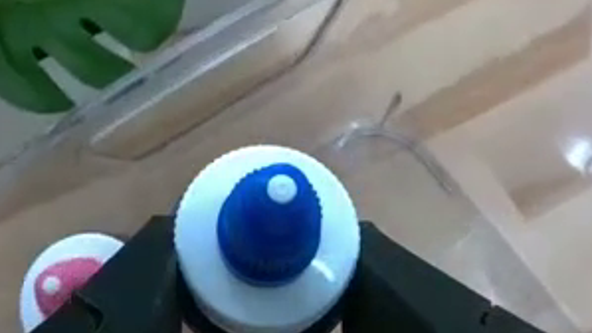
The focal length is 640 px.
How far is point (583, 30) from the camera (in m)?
0.264
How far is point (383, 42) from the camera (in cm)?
26.2
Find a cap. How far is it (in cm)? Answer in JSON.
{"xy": [268, 215], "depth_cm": 7.9}
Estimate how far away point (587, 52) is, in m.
0.261
